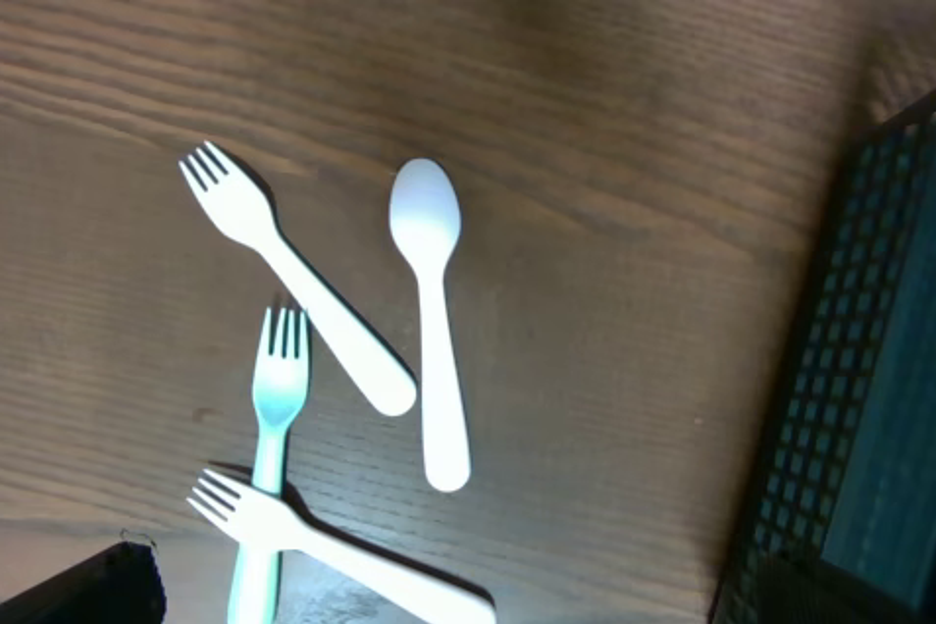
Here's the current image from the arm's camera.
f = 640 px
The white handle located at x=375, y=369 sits 0.31 metres from the camera.
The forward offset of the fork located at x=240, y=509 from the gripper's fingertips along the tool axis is 0.17 metres.
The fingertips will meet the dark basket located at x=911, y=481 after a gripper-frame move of 0.23 metres to the right, 0.13 metres down and 0.19 metres forward.
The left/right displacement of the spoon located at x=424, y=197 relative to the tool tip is 0.01 metres to the left.
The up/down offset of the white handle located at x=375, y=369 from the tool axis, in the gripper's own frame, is 0.07 metres down.
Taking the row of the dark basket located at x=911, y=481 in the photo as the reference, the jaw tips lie below it.
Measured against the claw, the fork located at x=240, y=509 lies left.
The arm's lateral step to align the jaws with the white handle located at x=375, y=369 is 0.03 metres to the left.
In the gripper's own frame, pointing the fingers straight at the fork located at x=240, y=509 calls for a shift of 0.10 metres to the left and 0.13 metres down.
